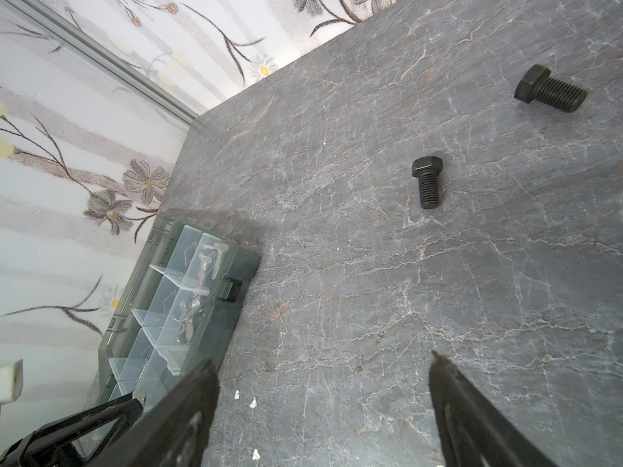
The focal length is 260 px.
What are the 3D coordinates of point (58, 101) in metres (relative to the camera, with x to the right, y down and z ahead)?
(-0.534, -0.262, 0.574)

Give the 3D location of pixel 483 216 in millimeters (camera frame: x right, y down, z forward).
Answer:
(136, -12, 202)

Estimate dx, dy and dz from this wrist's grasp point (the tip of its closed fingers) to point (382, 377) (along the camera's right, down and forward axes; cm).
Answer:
(5.5, 6.2, 12.0)

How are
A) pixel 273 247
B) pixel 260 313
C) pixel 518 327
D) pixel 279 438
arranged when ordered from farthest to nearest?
pixel 273 247, pixel 260 313, pixel 279 438, pixel 518 327

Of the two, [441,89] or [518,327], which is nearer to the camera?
[518,327]

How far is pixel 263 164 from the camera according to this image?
0.43 m

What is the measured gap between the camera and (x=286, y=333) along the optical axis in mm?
292

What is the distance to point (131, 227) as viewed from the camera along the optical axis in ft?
2.21

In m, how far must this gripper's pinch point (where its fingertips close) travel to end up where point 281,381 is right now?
0.21

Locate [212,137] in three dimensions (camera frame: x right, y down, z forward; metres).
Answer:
(-0.223, -0.207, 0.605)

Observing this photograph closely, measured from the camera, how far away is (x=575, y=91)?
17.5 cm

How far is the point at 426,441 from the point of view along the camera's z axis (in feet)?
0.61

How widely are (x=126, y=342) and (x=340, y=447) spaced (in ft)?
1.23

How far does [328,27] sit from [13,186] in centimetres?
65.7

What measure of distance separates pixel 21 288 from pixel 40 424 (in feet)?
0.85

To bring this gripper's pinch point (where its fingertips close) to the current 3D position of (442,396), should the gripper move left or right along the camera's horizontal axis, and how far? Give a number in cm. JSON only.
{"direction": "right", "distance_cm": 3.9}

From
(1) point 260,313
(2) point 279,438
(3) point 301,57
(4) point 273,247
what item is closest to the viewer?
(2) point 279,438

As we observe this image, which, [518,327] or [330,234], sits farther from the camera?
[330,234]

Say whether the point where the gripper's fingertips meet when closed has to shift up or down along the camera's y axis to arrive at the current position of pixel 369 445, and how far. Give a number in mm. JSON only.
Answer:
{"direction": "down", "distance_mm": 105}

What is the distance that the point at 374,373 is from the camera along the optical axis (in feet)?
0.72

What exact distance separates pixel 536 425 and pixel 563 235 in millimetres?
111

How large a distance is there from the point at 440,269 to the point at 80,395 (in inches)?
30.68

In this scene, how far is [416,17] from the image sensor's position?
31.6 centimetres

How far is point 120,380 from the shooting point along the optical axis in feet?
1.24

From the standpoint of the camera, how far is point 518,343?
168mm

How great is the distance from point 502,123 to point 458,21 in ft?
0.47

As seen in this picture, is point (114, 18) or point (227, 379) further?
point (114, 18)
